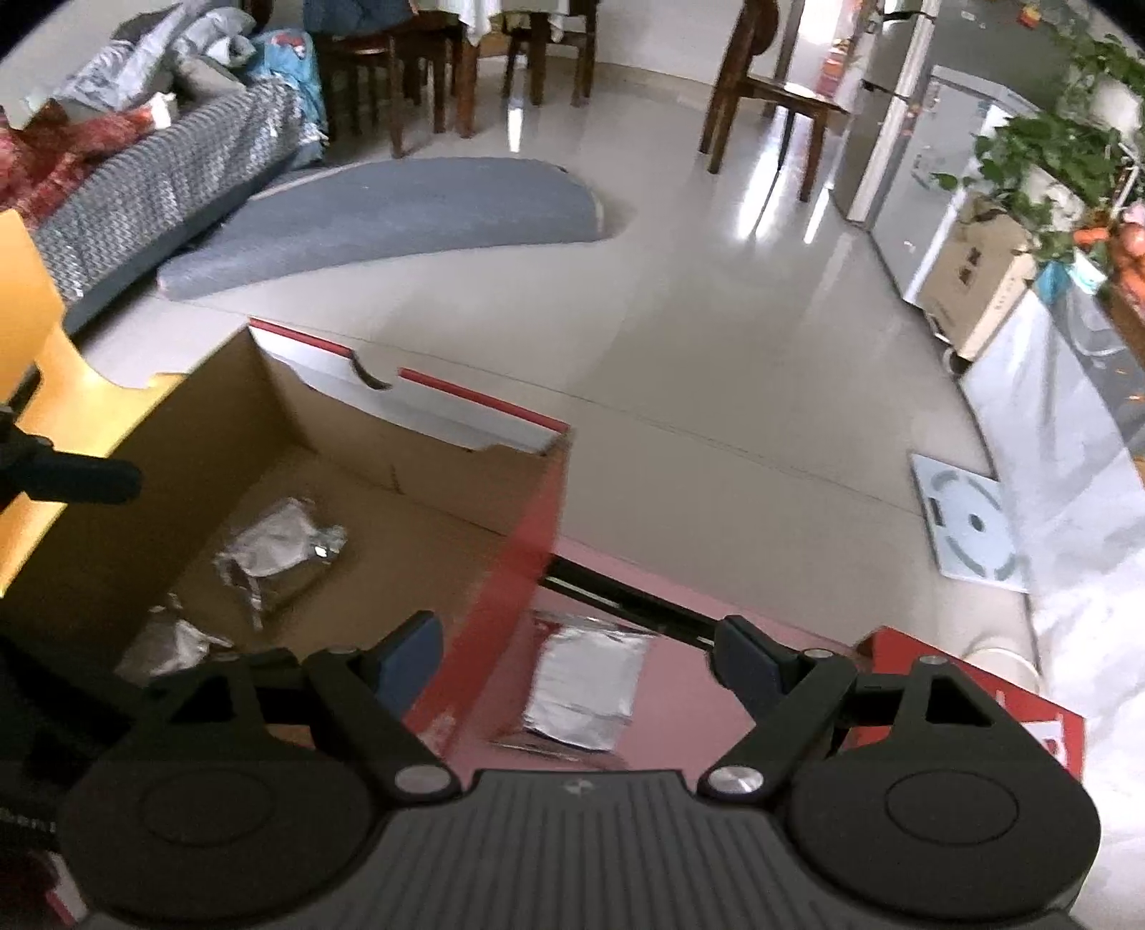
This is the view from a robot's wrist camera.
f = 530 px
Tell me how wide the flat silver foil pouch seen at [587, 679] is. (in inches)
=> approx. 2.1 in
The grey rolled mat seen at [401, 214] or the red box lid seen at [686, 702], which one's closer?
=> the red box lid
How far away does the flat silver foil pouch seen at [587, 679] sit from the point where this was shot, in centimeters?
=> approx. 26.6 cm
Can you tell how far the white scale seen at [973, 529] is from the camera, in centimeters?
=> approx. 73.3 cm
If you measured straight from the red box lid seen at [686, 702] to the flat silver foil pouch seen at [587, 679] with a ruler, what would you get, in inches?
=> approx. 2.6 in
